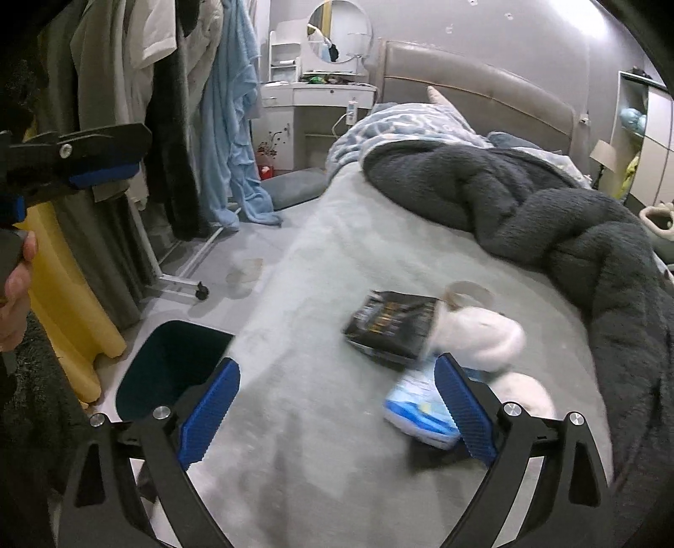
Of the charcoal fleece blanket near (x=526, y=210) and the grey-green bedsheet near (x=319, y=421), the shallower in depth is the grey-green bedsheet.
Between point (x=227, y=279) and the dark blue plastic bin near (x=169, y=370), the nearer to the camera turns out to be the dark blue plastic bin near (x=169, y=370).
Looking through the camera, point (x=129, y=384) is about 32 cm away.
The distance between the camera and point (x=312, y=480) comes out to 13 cm.
